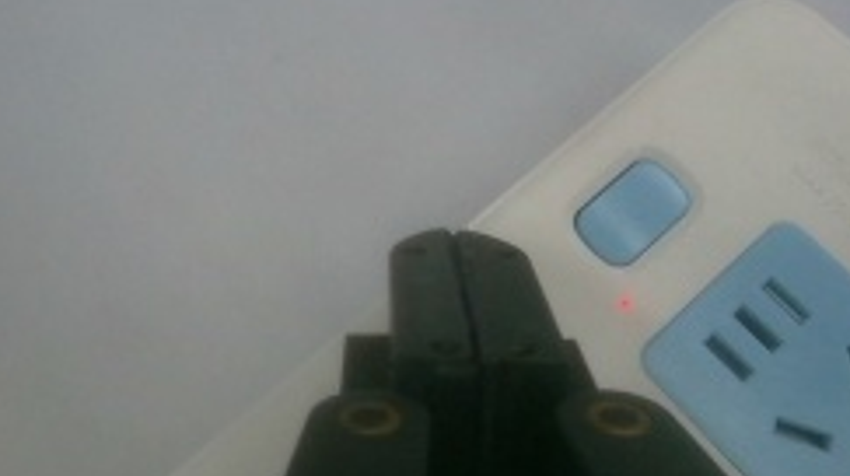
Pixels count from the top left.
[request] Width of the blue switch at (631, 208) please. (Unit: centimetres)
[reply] approximately 1 cm
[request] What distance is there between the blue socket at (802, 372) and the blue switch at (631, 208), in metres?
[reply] approximately 0.03 m
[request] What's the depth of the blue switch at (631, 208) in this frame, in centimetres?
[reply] approximately 12 cm
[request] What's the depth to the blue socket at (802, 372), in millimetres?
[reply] approximately 110 mm
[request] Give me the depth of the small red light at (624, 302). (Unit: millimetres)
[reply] approximately 114 mm
